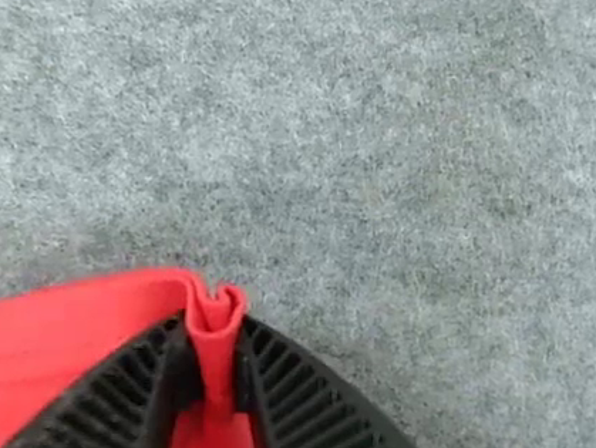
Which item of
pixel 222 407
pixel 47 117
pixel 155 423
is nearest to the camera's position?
pixel 155 423

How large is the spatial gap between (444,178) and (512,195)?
21 mm

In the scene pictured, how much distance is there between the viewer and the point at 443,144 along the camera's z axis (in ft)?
0.612

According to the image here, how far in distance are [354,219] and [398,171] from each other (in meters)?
0.019

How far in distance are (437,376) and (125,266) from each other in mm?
86

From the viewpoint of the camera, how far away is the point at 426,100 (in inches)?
7.41

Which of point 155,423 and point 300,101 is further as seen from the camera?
point 300,101

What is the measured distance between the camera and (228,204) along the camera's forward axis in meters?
0.169

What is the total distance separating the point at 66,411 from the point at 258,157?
0.093m

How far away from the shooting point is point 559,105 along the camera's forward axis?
197 mm

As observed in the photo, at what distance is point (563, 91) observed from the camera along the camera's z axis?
19.8cm

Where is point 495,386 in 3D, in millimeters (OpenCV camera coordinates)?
(53, 43, 175)

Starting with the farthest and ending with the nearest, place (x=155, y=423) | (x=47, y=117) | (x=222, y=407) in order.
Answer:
(x=47, y=117) > (x=222, y=407) > (x=155, y=423)

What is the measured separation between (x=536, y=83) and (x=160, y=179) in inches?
4.50

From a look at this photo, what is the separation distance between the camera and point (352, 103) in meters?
0.183

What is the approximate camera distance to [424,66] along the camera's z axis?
0.190m

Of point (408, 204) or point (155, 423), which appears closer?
point (155, 423)

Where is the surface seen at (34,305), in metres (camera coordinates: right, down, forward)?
(-0.059, 0.018, 0.142)

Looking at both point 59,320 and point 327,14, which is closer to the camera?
point 59,320

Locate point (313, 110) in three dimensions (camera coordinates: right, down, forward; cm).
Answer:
(0.4, -3.1, 18.0)

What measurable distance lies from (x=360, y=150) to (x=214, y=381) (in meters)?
0.081

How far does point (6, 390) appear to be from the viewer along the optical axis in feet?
0.459

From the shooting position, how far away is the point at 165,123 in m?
0.170
